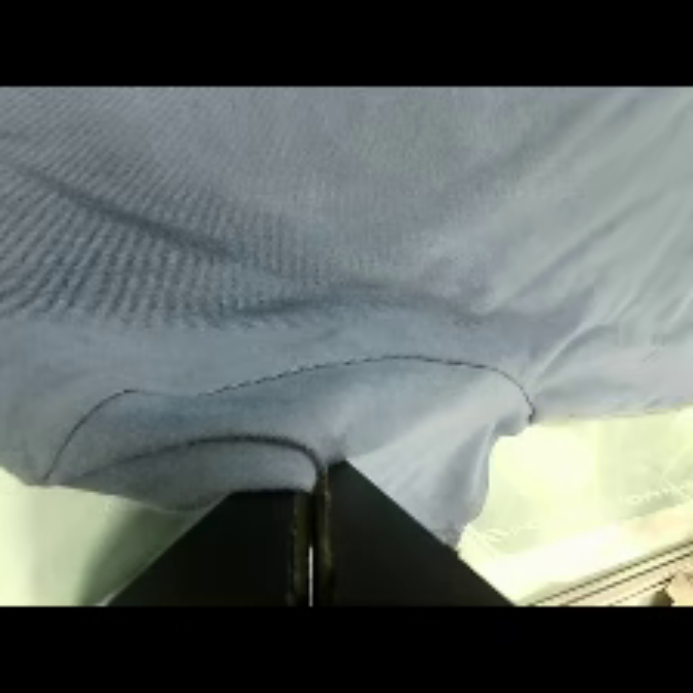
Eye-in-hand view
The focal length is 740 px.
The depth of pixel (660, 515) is forty-eight centimetres.
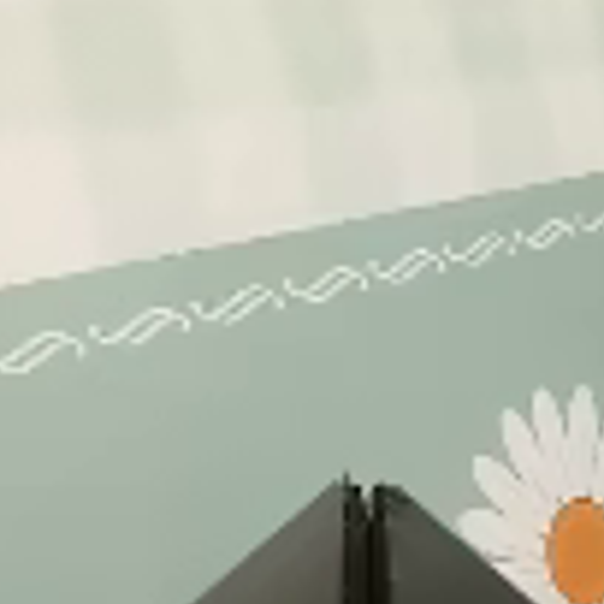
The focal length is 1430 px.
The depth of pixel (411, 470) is forty-five centimetres.
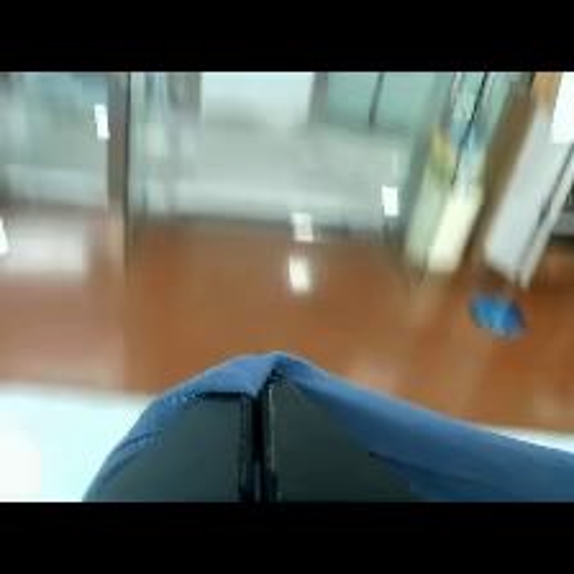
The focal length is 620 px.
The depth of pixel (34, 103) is one hundred sixty centimetres.
